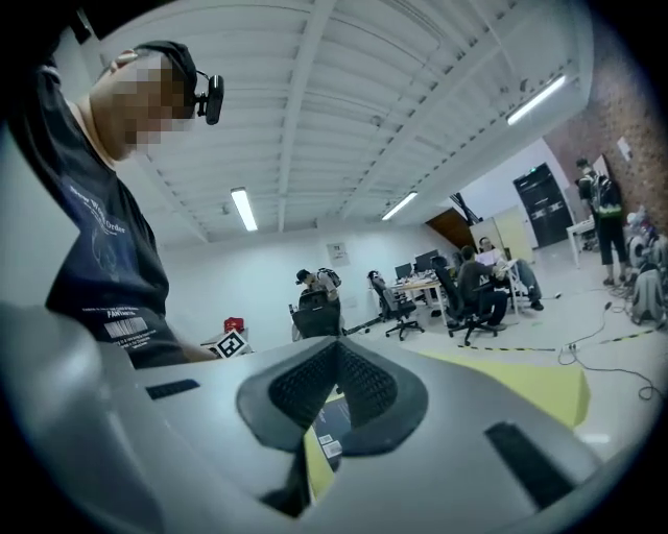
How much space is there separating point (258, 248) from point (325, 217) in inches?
72.71

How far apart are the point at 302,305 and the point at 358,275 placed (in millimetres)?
2469

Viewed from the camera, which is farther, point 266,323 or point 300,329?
point 266,323

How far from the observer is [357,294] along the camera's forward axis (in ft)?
12.262

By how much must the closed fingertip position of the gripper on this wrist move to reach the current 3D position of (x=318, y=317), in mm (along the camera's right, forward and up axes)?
(-176, 1450, -519)

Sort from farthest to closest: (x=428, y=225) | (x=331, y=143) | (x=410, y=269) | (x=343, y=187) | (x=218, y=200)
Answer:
(x=428, y=225), (x=410, y=269), (x=343, y=187), (x=218, y=200), (x=331, y=143)

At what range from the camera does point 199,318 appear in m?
2.598

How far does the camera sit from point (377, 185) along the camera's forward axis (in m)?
3.125

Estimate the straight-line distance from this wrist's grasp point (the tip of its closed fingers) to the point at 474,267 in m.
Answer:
2.211

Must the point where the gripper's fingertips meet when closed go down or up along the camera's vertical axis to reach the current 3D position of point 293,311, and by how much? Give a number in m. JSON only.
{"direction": "down", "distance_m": 1.011}

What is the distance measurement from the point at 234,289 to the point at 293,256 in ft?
4.977

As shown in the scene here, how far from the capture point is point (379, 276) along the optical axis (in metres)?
2.721

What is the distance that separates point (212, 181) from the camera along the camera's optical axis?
180.2 centimetres

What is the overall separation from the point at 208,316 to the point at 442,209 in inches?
273.47

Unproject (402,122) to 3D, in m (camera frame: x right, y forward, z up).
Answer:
(0.887, 1.626, 1.887)

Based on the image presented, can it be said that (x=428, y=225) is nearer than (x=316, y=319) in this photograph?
No

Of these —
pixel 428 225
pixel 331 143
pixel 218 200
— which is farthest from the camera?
pixel 428 225

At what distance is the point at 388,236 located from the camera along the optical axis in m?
4.559

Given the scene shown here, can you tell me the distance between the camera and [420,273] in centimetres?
321.4

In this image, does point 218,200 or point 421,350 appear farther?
point 218,200

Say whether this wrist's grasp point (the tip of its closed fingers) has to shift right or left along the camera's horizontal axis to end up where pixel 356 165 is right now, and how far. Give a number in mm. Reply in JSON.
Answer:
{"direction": "right", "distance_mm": 338}

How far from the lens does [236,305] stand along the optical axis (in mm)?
2941

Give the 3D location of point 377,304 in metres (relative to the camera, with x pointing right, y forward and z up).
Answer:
(1.026, 3.847, -1.070)

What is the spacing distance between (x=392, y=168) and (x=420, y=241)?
10.098 ft

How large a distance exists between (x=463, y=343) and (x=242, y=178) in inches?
146.35

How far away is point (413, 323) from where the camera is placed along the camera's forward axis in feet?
8.578

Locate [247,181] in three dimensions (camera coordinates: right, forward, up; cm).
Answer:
(-136.8, 209.2, 123.2)
